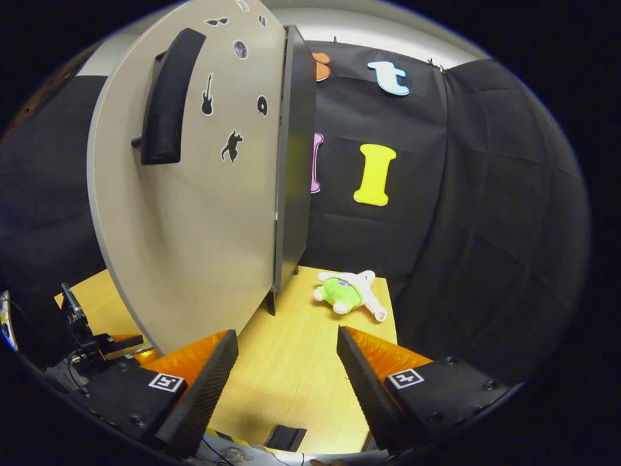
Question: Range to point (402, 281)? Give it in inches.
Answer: The depth is 38.4 inches.

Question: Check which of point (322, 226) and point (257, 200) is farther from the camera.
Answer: Point (322, 226) is farther.

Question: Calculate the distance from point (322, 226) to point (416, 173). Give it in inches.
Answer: 19.8 inches or so.

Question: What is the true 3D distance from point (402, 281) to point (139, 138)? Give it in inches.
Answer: It comes to 44.4 inches.

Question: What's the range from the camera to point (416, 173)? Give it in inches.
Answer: It's roughly 30.6 inches from the lens.

